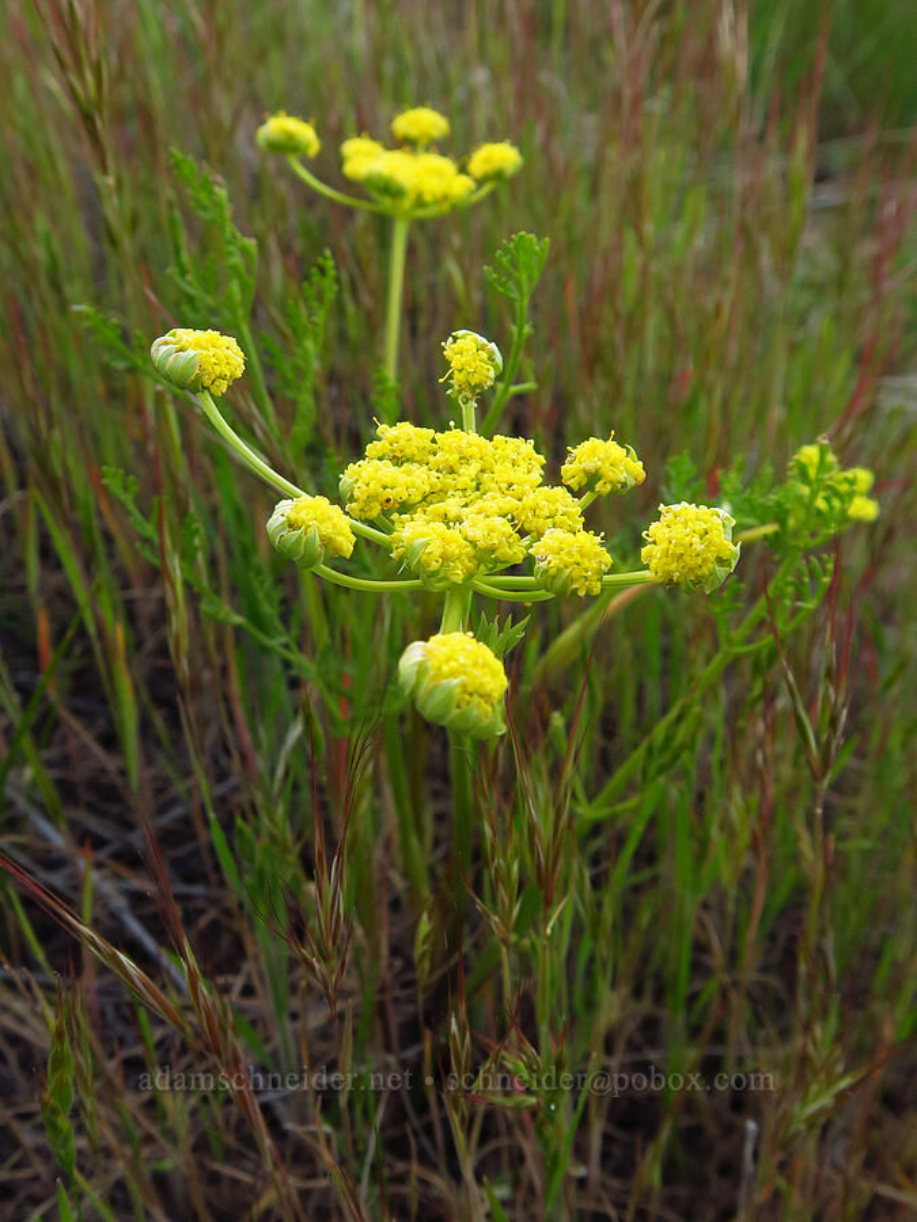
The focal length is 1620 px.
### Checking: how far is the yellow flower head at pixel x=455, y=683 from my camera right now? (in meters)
0.180 m

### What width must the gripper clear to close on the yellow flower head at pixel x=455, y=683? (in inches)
0.6 in

